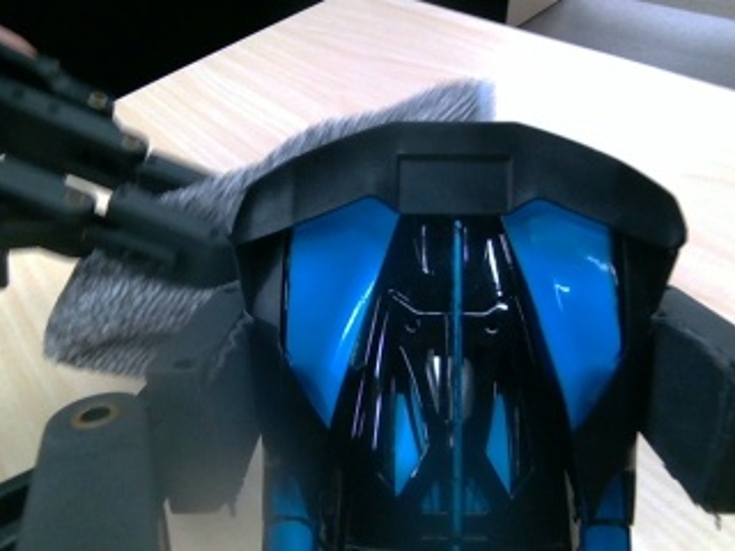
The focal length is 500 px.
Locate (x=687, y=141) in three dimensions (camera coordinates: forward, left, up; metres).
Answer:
(0.319, -0.213, 0.089)

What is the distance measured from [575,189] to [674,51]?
1858mm

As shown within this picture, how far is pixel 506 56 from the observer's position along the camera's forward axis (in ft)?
1.391

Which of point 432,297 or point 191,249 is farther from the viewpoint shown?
point 191,249

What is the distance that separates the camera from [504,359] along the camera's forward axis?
7.8 cm

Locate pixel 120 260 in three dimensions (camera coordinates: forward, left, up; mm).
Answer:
(144, 69, 4)

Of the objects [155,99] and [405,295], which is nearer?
[405,295]

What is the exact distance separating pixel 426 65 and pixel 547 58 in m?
0.103

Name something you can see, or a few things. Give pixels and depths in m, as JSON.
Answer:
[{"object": "car", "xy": [455, 299], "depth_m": 0.078}, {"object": "cloth", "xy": [136, 308], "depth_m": 0.145}]

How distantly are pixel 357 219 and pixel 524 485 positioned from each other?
1.99 inches

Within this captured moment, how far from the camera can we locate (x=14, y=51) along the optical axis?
0.158 m

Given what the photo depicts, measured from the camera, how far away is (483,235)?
76mm

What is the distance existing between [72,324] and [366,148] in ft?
0.372

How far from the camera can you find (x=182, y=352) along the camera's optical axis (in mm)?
72

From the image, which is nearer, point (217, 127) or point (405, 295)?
point (405, 295)

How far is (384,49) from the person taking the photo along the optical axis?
467 mm

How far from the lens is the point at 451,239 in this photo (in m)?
0.076

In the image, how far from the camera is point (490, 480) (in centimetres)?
8.0
